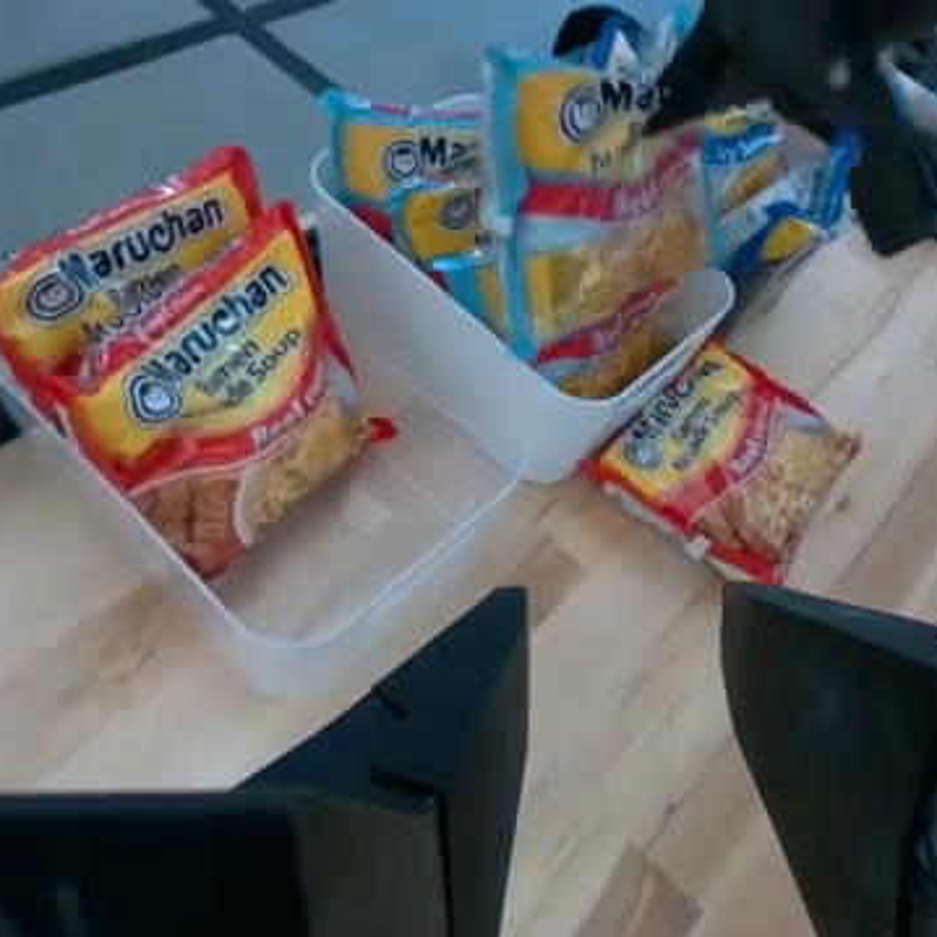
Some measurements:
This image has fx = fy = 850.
Quick one: fingertip distance to the red Maruchan packet at pixel (58, 291)? I need it in centimeters.
28.7 centimeters
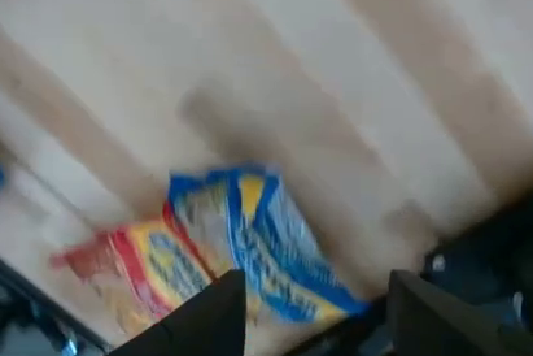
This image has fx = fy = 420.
Quick one: fingertip distance to the blue-banded packet at pixel (232, 207)? I need it in centimeters.
17.0 centimeters
